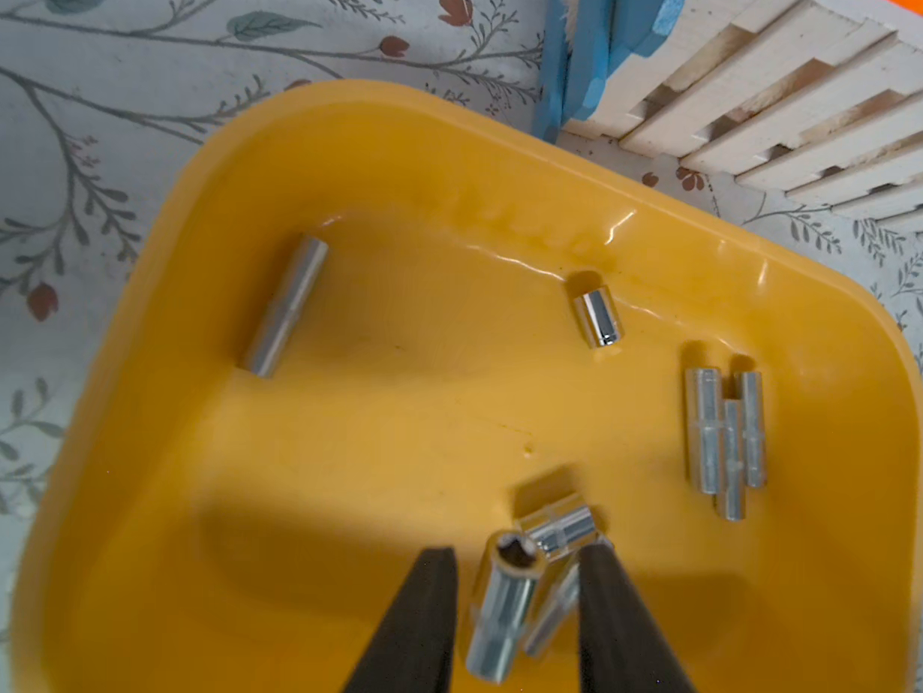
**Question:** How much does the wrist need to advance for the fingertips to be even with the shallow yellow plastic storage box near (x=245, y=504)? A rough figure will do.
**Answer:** 2 in.

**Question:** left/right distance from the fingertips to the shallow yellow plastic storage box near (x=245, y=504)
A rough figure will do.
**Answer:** Left: 3 in.

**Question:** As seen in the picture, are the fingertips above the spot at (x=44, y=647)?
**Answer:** Yes.

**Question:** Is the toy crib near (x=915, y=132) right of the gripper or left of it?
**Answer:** Right.

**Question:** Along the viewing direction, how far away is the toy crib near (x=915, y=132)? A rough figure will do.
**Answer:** 7 in.

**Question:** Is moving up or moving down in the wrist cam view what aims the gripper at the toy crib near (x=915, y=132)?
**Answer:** Up.

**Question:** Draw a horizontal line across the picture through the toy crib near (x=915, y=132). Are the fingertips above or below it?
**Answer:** Below.

